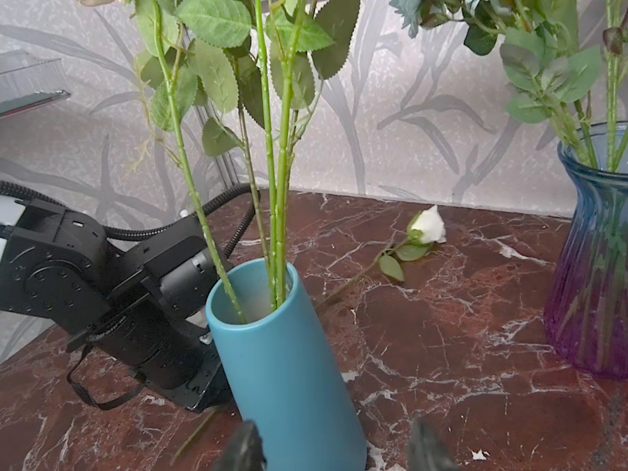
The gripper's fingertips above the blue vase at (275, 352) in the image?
no
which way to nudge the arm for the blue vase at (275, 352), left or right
left
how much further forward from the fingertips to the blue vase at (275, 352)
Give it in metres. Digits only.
0.139
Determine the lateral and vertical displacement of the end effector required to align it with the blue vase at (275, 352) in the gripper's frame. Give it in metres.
left by 0.034, down by 0.113
